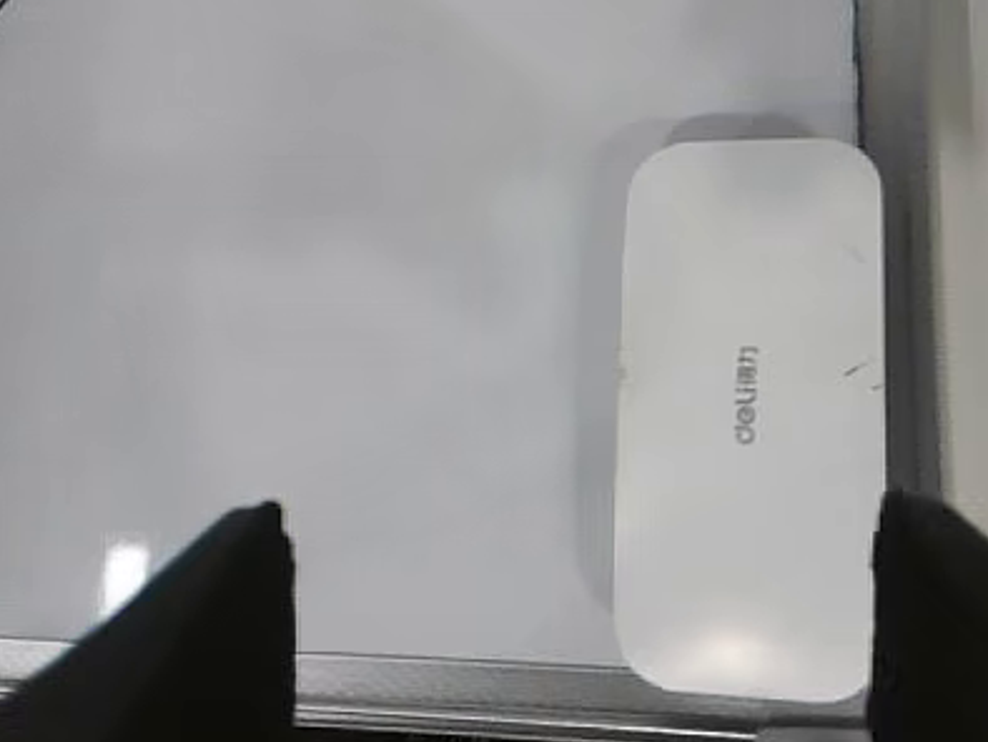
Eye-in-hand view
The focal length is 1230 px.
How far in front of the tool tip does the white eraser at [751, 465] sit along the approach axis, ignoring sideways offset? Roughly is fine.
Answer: 14 centimeters
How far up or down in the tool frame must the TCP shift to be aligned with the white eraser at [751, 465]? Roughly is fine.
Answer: Down 7 centimeters
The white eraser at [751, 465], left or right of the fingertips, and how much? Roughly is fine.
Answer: Right 4 centimeters
